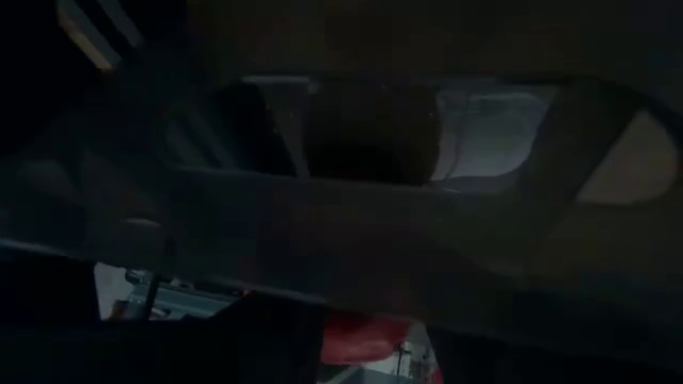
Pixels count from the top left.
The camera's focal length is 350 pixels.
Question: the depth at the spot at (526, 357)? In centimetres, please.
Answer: Roughly 5.4 cm from the viewpoint.

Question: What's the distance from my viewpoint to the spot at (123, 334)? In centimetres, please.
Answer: About 3.5 cm from the camera.

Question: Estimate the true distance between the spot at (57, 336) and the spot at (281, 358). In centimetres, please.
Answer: Looks like 2.9 cm.

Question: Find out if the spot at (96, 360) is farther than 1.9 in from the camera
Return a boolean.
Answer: false

